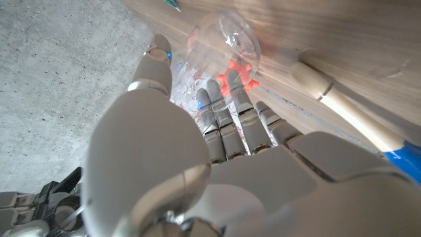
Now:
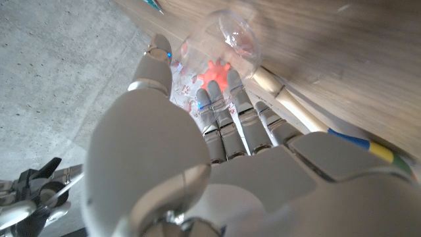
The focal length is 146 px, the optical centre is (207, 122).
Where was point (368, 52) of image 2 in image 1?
out of view
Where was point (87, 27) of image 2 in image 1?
[107, 36]
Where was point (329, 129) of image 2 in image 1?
[403, 140]
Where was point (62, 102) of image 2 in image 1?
[83, 108]
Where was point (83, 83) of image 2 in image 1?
[102, 90]
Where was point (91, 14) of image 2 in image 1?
[111, 23]
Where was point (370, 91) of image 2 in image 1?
out of view
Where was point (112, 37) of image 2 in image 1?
[130, 44]
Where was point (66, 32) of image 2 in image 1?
[88, 41]
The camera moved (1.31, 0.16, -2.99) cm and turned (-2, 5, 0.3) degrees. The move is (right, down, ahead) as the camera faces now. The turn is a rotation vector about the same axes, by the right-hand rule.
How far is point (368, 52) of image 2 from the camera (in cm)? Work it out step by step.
Match in image 1: out of view, so can't triangulate
Depth by eye ≈ 8.2 cm
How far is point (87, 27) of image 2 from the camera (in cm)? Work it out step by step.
Match in image 1: (107, 36)
Lens distortion: small, but non-square pixels can throw off triangulation
Depth by eye ≈ 61.3 cm
